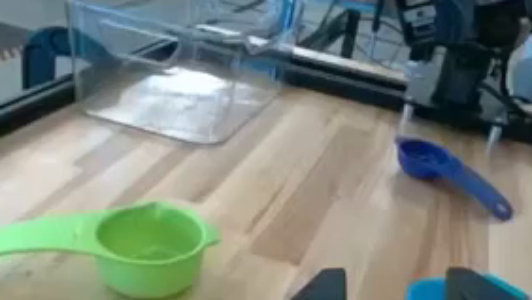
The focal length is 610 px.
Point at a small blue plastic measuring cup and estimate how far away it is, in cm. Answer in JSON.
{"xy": [429, 161], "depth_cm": 57.3}
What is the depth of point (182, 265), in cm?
34.7
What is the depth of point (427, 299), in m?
0.366
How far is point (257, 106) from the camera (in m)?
0.650
